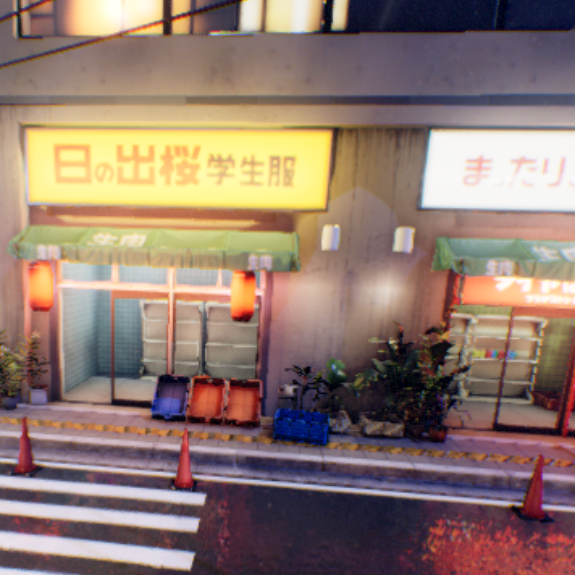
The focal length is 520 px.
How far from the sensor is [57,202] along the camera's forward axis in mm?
9679

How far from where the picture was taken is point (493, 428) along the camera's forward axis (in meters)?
10.5

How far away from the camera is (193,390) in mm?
9768

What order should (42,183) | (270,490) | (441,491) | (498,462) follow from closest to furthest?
(270,490), (441,491), (498,462), (42,183)

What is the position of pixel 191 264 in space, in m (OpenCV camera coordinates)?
(-1.70, -0.37, 8.97)

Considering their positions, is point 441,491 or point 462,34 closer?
point 441,491

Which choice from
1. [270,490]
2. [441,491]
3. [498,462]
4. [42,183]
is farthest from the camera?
[42,183]

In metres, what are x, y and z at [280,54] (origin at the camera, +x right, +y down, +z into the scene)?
(-0.23, -3.84, 9.63)

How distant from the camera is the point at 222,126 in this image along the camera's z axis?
32.3 ft

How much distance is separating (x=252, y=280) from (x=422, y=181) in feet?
11.0

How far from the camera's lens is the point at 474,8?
1039 cm

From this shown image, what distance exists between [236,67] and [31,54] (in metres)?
3.69

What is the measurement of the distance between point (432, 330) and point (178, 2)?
7491mm

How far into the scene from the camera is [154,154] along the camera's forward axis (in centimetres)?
972

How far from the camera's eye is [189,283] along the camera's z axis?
13.1 m

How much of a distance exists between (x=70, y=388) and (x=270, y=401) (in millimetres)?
4667

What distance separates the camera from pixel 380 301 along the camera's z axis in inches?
399

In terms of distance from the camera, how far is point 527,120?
32.3ft

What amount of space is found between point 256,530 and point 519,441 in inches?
236

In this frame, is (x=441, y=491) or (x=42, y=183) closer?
(x=441, y=491)

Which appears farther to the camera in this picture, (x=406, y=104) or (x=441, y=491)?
(x=406, y=104)

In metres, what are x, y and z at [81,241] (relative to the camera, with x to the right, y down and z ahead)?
(-3.71, -0.81, 9.04)

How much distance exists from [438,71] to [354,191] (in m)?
2.18
